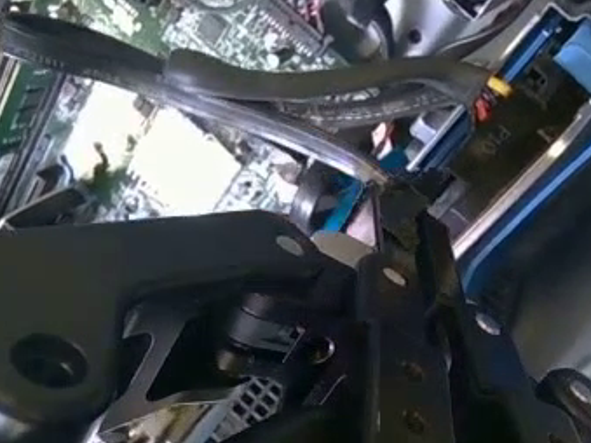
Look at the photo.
Which is farther out, the spot at x=516, y=7 or the spot at x=176, y=164? spot at x=176, y=164
Work out how far the spot at x=229, y=135 is from the camera's viewpoint. [inches] Leave out the unit. 13.1
distance from camera to the spot at x=363, y=109 in inches? Leave out the unit. 6.0
What's the range from the camera to the spot at x=244, y=16 in inches? Leave out the unit. 12.1
Does the spot at x=176, y=220 sit beyond the 2 inches mark from the camera? (Y/N) Y.
At what distance from the camera does the spot at x=365, y=398 appear in inches? Leave out the unit. 3.2
what's the real distance the spot at x=229, y=135 to the spot at x=363, y=109
[inches] Leave out the unit. 7.3
The spot at x=244, y=16 from the spot at x=176, y=220, distance in inches? Leave out the unit. 8.9
